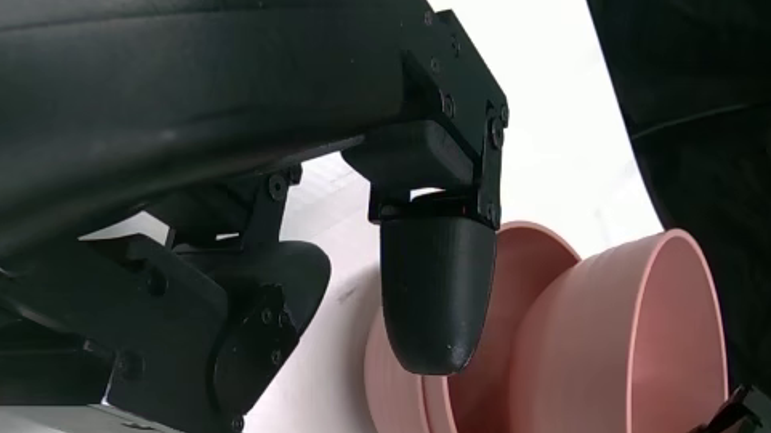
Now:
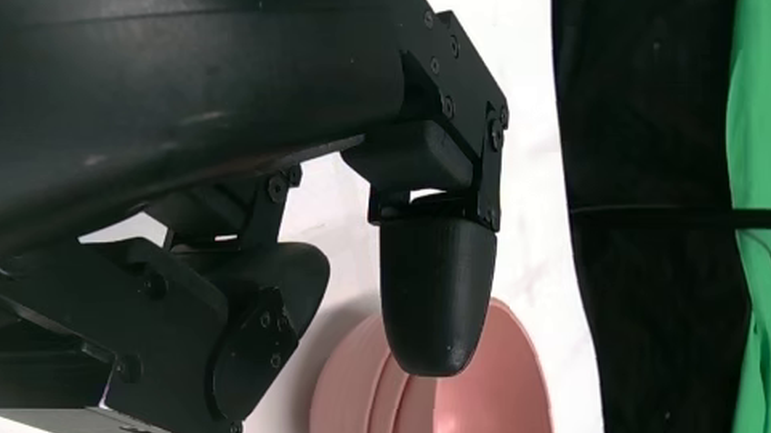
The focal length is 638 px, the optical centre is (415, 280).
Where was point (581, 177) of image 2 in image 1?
[636, 98]
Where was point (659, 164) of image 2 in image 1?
[720, 63]
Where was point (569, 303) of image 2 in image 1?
[646, 225]
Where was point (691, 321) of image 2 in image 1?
out of view
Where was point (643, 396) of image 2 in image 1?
[750, 318]
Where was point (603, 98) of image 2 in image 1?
[644, 7]
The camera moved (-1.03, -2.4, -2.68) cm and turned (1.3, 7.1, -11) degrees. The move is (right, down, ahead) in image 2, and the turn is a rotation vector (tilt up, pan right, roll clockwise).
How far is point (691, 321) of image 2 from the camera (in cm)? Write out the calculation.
Same point in image 1: out of view, so can't triangulate
Depth ≈ 84.1 cm
